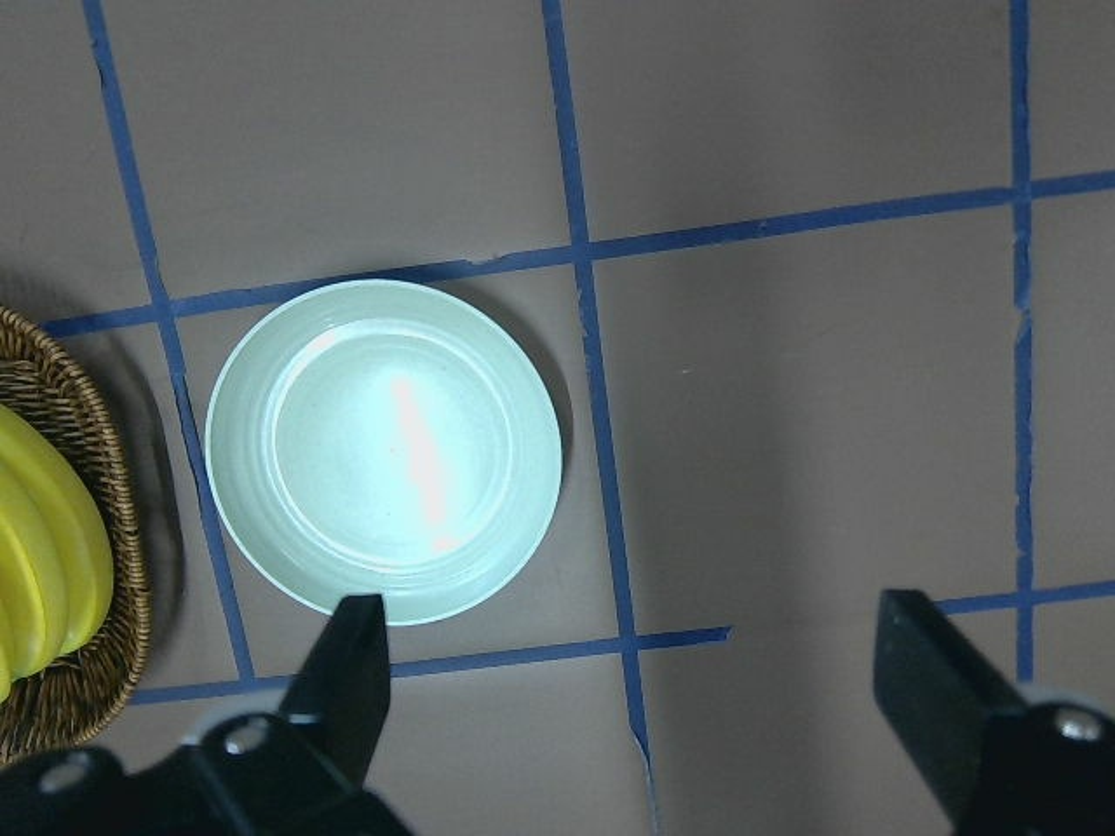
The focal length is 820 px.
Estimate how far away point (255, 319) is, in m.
0.459
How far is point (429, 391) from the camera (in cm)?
46.0
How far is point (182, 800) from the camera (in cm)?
9.4
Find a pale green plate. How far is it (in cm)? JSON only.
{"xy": [385, 446], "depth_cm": 46.8}
